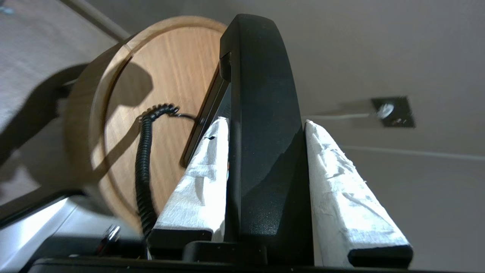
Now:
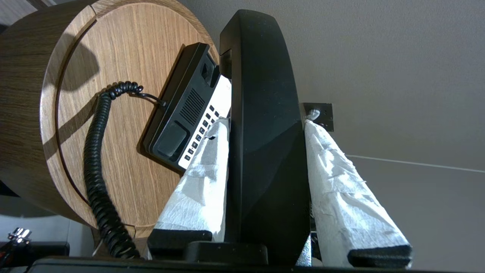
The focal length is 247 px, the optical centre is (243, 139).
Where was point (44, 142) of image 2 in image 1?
[95, 166]
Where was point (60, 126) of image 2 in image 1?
[108, 152]
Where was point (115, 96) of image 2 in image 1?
[155, 118]
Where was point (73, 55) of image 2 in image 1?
[114, 90]
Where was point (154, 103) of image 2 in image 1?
[194, 120]
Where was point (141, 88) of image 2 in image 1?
[177, 108]
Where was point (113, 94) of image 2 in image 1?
[153, 117]
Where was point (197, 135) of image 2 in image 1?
hidden
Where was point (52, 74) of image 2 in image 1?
[97, 109]
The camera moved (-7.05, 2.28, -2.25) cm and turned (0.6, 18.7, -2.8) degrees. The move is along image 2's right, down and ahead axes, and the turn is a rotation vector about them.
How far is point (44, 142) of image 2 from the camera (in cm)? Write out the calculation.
In image 1: (95, 166)
Lens distortion: small
Without the rotation = (95, 166) rotated by (-0.6, -18.7, 2.8) degrees = (-50, 166)
Shift in x = -50 − 44 = -94 px
Pixels from centre = -50 − 243 = -293 px
Depth = (focal length × move right − pixels from centre × move ahead) / shift = (247 × (-7.05) − (-293) × (-2.25)) / (-94) = (-1741.35 − 659.25) / (-94) = -2400.6 / (-94) = 25.5 cm
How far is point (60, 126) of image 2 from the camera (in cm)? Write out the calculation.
In image 1: (108, 152)
Lens distortion: small
Without the rotation = (108, 152) rotated by (-0.6, -18.7, 2.8) degrees = (-26, 148)
Shift in x = -26 − 60 = -86 px
Pixels from centre = -26 − 243 = -269 px
Depth = (focal length × move right − pixels from centre × move ahead) / shift = (247 × (-7.05) − (-269) × (-2.25)) / (-86) = (-1741.35 − 605.25) / (-86) = -2346.6 / (-86) = 27.3 cm
